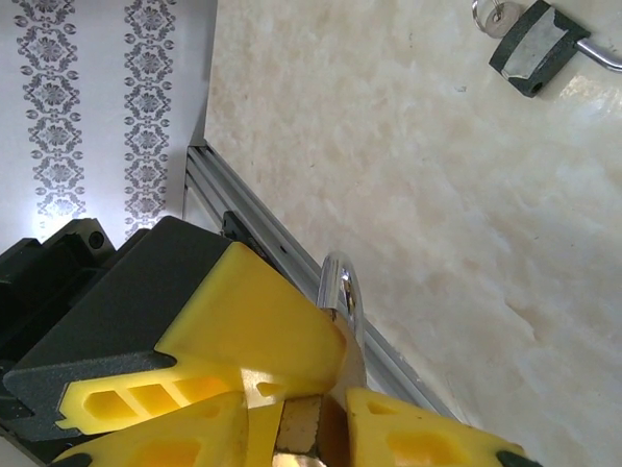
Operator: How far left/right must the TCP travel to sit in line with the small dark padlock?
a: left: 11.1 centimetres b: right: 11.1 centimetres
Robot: b
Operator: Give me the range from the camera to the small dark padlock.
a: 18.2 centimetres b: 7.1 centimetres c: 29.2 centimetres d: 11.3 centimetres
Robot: a
